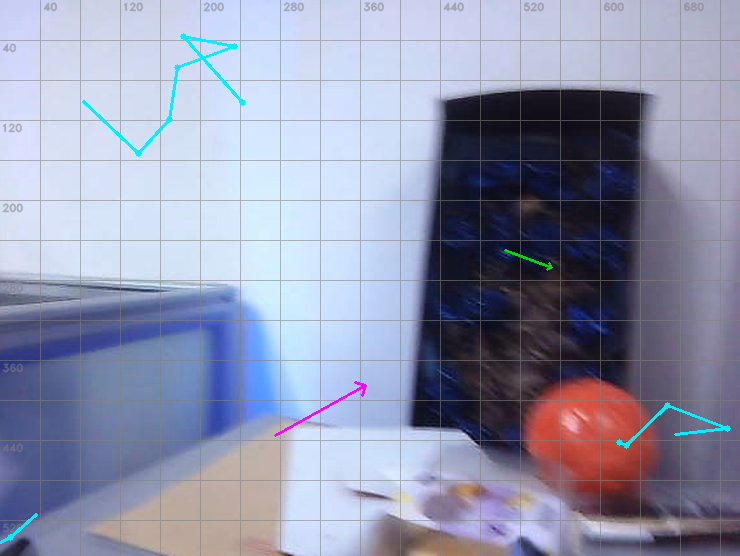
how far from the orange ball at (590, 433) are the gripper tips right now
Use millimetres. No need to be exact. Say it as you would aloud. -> Three hundred twenty-one millimetres
